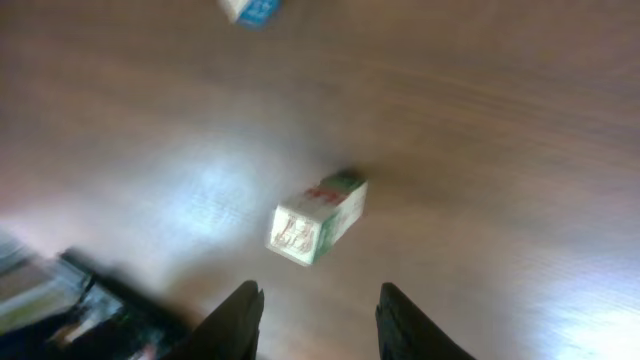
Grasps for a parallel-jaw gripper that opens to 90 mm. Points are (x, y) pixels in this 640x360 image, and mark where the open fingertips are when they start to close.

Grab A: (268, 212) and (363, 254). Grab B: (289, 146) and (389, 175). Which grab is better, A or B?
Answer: A

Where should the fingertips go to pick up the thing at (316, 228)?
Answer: [[274, 195], [364, 234]]

